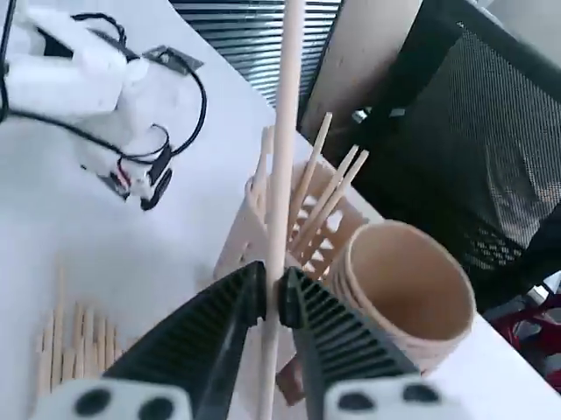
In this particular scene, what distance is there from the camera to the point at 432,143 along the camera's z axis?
780 millimetres

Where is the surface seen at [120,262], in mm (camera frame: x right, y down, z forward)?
(-141, 44, 331)

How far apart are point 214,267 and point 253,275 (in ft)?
0.799

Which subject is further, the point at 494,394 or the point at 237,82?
the point at 237,82

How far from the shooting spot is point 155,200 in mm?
351

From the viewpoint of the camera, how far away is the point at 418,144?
80.4cm

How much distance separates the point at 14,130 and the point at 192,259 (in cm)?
20.5

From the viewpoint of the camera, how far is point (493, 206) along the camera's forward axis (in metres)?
0.739

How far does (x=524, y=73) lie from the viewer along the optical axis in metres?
0.618

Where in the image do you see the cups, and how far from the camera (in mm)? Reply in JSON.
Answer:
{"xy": [405, 289], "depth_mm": 244}

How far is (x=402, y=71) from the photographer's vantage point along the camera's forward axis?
30.70 inches

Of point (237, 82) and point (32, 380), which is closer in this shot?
point (32, 380)

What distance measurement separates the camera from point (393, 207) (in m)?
0.892

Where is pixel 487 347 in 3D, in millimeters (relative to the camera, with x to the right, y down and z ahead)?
(216, 150, 432)

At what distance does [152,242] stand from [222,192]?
96 mm

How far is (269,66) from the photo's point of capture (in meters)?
1.167

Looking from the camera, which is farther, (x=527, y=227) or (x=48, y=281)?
(x=527, y=227)

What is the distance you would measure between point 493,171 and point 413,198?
0.176 metres

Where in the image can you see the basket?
(254, 227)
